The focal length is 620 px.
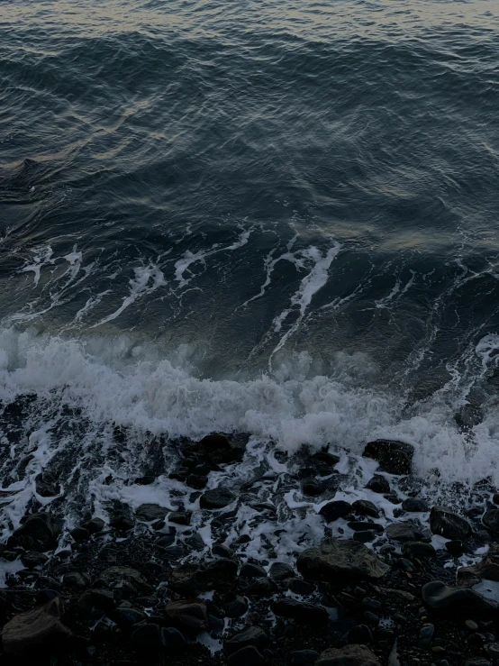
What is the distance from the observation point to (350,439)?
12.8 m

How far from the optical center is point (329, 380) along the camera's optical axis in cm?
1429

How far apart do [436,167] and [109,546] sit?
17.5 meters

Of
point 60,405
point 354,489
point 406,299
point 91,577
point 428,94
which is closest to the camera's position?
point 91,577

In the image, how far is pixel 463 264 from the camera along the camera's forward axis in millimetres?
17859

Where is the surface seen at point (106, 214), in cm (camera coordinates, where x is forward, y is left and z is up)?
(2106, 483, 402)

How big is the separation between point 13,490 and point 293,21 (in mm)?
31476

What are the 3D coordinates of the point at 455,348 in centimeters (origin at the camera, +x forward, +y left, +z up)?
(1523, -503, -37)

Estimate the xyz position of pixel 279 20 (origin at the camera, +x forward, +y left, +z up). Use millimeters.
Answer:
(35094, -1700, 17606)

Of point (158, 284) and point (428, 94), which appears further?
point (428, 94)

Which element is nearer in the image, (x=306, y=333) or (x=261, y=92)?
(x=306, y=333)

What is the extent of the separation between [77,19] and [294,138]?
20.1 m

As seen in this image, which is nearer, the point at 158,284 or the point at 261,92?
the point at 158,284

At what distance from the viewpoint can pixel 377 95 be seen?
26.6 m

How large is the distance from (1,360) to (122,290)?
3.99 m

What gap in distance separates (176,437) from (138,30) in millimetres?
28454

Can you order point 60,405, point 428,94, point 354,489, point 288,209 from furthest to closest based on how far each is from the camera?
point 428,94 → point 288,209 → point 60,405 → point 354,489

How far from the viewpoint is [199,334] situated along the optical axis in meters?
15.9

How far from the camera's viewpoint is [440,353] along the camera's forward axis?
15086 millimetres

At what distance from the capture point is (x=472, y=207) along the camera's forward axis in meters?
20.1

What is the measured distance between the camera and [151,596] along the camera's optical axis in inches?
373

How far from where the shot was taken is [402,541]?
10.4 meters

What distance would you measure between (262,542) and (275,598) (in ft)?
4.09
